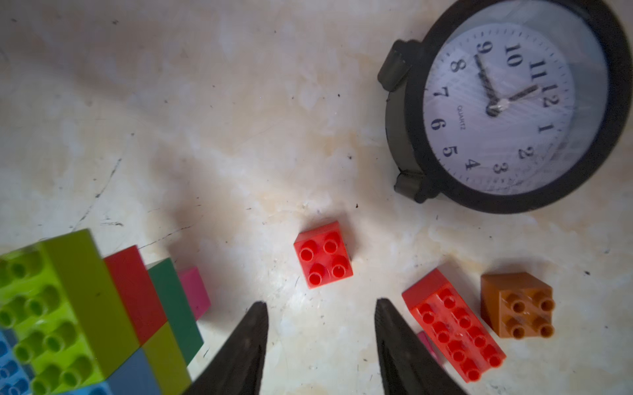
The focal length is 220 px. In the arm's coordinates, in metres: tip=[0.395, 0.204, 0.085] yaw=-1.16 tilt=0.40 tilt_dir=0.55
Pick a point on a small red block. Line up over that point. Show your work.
Small red block: pixel (323, 254)
Where the gripper would land: (323, 273)
Error right in the image ≈ -0.001 m
Error up in the image ≈ 0.011 m
Image right, in the arm's axes = (cos(yaw), sin(yaw)) = (cos(-1.16), sin(-1.16)) = (0.399, -0.917)
Image up, in the arm's axes = (-sin(yaw), cos(yaw)) = (0.917, 0.399)
Move = error right × image right + error up × image up = -0.001 × (0.399, -0.917) + 0.011 × (0.917, 0.399) = (0.010, 0.005) m
Target = tip + move = (0.395, 0.204) + (0.010, 0.005) = (0.405, 0.209) m
Distance to move = √(0.010² + 0.005²) = 0.011 m
Lined up to begin with (within 0.02 m)? 0.011 < 0.02, so yes
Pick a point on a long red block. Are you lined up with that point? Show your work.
Long red block: pixel (452, 325)
Where the gripper would land: (323, 273)
Error right in the image ≈ 0.084 m
Error up in the image ≈ -0.031 m
Image right, in the arm's axes = (cos(yaw), sin(yaw)) = (cos(-1.16), sin(-1.16)) = (0.399, -0.917)
Image up, in the arm's axes = (-sin(yaw), cos(yaw)) = (0.917, 0.399)
Move = error right × image right + error up × image up = 0.084 × (0.399, -0.917) + (-0.031) × (0.917, 0.399) = (0.005, -0.089) m
Target = tip + move = (0.395, 0.204) + (0.005, -0.089) = (0.400, 0.115) m
Distance to move = √(0.005² + (-0.089)²) = 0.089 m
Lined up (within 0.02 m)? 0.089 ≥ 0.02, so no
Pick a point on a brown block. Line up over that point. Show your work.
Brown block: pixel (517, 304)
Where the gripper would land: (323, 273)
Error right in the image ≈ 0.122 m
Error up in the image ≈ -0.016 m
Image right, in the arm's axes = (cos(yaw), sin(yaw)) = (cos(-1.16), sin(-1.16)) = (0.399, -0.917)
Image up, in the arm's axes = (-sin(yaw), cos(yaw)) = (0.917, 0.399)
Move = error right × image right + error up × image up = 0.122 × (0.399, -0.917) + (-0.016) × (0.917, 0.399) = (0.034, -0.118) m
Target = tip + move = (0.395, 0.204) + (0.034, -0.118) = (0.429, 0.086) m
Distance to move = √(0.034² + (-0.118)²) = 0.123 m
Lined up to begin with (within 0.02 m)? 0.123 ≥ 0.02, so no
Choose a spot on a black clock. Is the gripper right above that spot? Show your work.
Black clock: pixel (513, 102)
Where the gripper would land: (323, 273)
Error right in the image ≈ 0.101 m
Error up in the image ≈ 0.096 m
Image right, in the arm's axes = (cos(yaw), sin(yaw)) = (cos(-1.16), sin(-1.16)) = (0.399, -0.917)
Image up, in the arm's axes = (-sin(yaw), cos(yaw)) = (0.917, 0.399)
Move = error right × image right + error up × image up = 0.101 × (0.399, -0.917) + 0.096 × (0.917, 0.399) = (0.128, -0.054) m
Target = tip + move = (0.395, 0.204) + (0.128, -0.054) = (0.523, 0.150) m
Distance to move = √(0.128² + (-0.054)²) = 0.139 m
Lined up (within 0.02 m)? 0.139 ≥ 0.02, so no
